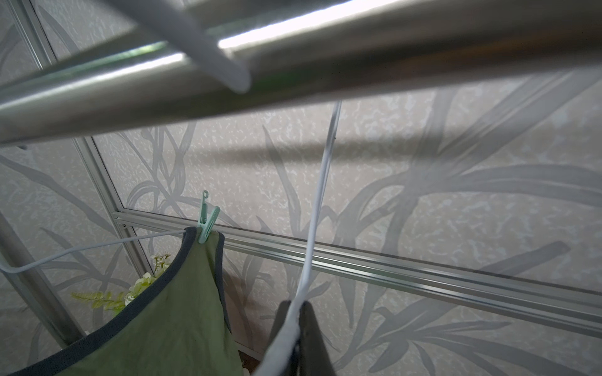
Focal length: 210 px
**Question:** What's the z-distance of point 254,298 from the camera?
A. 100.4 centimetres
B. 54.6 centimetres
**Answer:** B. 54.6 centimetres

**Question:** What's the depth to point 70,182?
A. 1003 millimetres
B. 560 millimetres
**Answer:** B. 560 millimetres

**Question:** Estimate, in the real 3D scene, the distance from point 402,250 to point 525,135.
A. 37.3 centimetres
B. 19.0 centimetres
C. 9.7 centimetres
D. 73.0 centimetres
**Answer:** B. 19.0 centimetres

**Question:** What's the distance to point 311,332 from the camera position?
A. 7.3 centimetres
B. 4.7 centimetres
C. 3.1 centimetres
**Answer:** A. 7.3 centimetres

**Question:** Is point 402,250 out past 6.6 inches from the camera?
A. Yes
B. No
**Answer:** A. Yes

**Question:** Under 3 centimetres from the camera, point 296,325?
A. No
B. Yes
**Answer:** A. No

